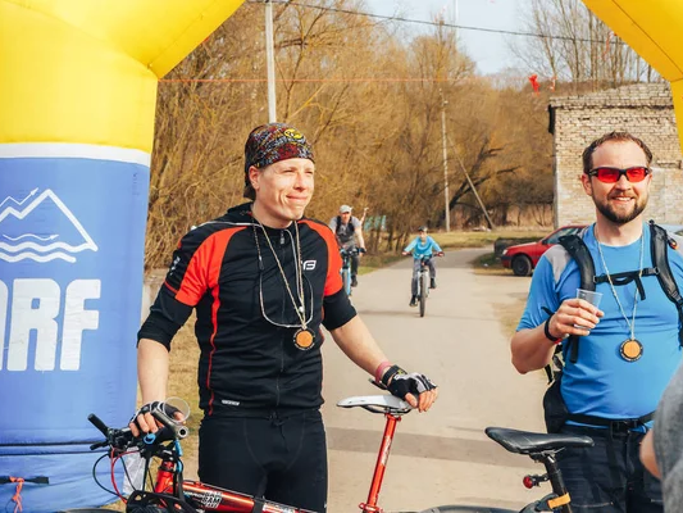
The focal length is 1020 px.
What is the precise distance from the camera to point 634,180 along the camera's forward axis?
326 cm

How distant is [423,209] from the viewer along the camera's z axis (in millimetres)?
44745

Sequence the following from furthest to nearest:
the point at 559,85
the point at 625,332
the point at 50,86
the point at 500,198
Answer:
1. the point at 500,198
2. the point at 559,85
3. the point at 50,86
4. the point at 625,332

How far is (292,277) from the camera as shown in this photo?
3.49 metres

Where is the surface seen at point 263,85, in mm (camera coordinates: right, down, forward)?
(-1732, -3791, 22520)

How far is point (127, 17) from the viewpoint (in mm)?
5509

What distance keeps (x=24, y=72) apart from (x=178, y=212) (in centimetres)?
1121

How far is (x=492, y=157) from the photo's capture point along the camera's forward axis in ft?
212

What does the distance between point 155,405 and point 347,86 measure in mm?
25193

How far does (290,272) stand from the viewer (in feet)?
11.5

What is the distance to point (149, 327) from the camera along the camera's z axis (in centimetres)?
338

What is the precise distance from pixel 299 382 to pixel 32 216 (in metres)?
2.50

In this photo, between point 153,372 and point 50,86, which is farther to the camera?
point 50,86

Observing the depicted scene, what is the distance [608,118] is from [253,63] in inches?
471

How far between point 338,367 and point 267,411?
8.05 metres

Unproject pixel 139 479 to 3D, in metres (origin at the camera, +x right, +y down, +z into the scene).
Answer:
(-0.96, 1.05, 4.83)

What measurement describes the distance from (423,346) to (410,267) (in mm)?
19391

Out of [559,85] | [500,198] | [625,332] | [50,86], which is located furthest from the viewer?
[500,198]

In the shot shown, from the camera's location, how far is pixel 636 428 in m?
3.13

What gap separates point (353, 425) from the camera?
846 cm

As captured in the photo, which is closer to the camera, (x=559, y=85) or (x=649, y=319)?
(x=649, y=319)

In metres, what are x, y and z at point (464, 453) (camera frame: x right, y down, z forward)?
(0.90, 1.44, 7.42)
